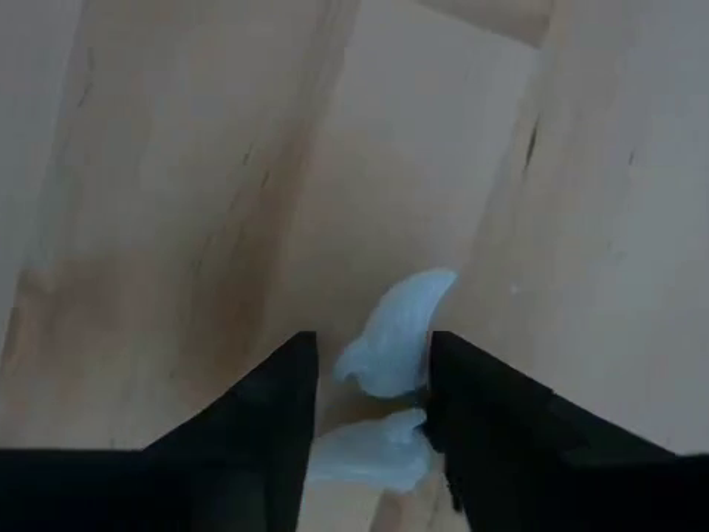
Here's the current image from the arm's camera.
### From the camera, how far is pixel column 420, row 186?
Roughly 9.7 centimetres from the viewpoint.

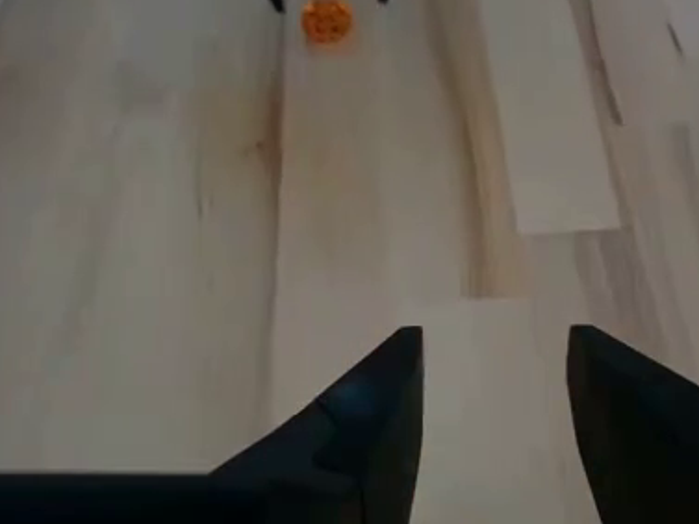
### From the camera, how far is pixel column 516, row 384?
Roughly 20.3 centimetres from the viewpoint.

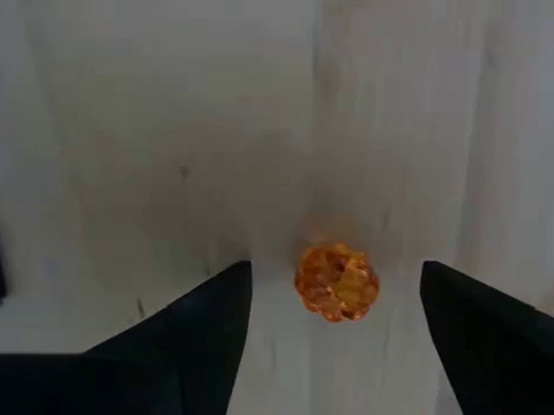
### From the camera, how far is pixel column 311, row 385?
Roughly 12.0 centimetres from the viewpoint.

